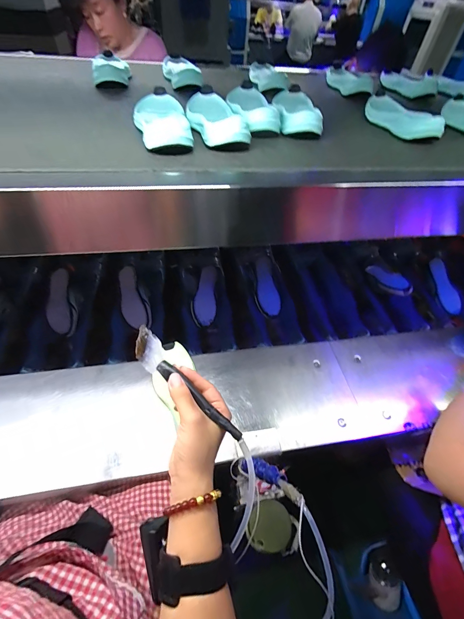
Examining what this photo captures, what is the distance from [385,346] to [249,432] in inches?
16.73

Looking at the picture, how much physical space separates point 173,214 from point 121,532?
54.5cm

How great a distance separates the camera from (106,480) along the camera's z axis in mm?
517

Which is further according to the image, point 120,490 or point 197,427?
point 120,490

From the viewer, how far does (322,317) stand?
37.42 inches

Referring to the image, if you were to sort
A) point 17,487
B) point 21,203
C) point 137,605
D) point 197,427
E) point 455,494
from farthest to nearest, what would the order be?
1. point 17,487
2. point 21,203
3. point 455,494
4. point 137,605
5. point 197,427

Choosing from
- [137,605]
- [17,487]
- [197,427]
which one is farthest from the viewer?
[17,487]

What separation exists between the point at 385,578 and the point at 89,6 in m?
2.07

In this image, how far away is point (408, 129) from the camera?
53.3 cm

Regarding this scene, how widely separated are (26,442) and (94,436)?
126 mm

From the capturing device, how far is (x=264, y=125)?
0.49 m

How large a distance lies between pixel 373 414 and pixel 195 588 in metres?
0.52

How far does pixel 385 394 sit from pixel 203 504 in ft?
1.81

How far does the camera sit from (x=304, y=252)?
98.1 centimetres

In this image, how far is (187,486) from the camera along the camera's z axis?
0.28 m

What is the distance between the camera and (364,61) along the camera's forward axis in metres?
1.16

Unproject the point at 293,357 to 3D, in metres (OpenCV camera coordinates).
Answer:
(0.150, 0.116, 0.697)

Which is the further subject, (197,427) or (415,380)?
(415,380)

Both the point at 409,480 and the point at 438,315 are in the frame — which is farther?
the point at 438,315

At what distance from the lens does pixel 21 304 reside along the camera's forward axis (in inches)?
33.10

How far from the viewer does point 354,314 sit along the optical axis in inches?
35.46

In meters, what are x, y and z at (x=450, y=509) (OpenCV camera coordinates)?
(0.426, 0.391, 0.559)

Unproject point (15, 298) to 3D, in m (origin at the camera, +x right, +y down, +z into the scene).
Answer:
(-0.623, -0.031, 0.825)
